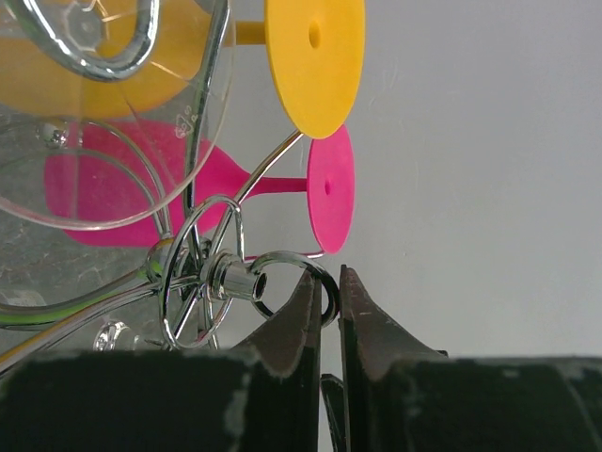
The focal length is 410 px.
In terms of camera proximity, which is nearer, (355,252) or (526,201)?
(526,201)

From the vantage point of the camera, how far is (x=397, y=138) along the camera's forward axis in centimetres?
70.3

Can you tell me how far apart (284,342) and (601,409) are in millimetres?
62

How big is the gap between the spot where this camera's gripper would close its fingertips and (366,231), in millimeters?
594

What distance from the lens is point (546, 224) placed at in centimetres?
63.9

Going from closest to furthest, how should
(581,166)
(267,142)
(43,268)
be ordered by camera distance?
1. (43,268)
2. (581,166)
3. (267,142)

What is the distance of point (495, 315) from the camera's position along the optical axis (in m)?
0.676

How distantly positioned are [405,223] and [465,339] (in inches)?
9.06

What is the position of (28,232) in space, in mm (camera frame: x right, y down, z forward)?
(-282, 6, 450)

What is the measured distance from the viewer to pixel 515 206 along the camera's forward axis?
652mm

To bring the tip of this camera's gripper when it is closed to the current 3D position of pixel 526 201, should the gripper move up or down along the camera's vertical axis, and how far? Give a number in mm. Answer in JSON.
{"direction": "up", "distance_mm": 59}

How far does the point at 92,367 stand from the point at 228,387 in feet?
0.038

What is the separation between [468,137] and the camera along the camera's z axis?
0.667m

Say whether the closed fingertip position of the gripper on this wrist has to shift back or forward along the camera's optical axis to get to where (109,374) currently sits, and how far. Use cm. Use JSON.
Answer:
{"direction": "back", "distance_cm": 11.5}

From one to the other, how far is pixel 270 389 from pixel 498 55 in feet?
2.465

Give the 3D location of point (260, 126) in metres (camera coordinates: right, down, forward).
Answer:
(-0.075, -0.187, 0.780)

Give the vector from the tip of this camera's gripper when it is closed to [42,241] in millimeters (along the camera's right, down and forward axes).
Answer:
(-290, -2, 317)

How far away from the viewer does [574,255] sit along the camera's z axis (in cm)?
63.0

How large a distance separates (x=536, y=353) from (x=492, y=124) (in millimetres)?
398

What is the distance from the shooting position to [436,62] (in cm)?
67.4

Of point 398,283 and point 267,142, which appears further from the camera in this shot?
point 267,142

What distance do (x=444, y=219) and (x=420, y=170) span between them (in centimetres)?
9.5

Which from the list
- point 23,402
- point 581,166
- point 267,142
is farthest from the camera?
point 267,142

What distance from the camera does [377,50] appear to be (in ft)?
2.304

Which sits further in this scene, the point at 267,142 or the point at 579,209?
the point at 267,142

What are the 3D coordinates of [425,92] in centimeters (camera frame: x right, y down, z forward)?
(21.5, -22.9, 68.3)

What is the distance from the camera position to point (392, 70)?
2.288 feet
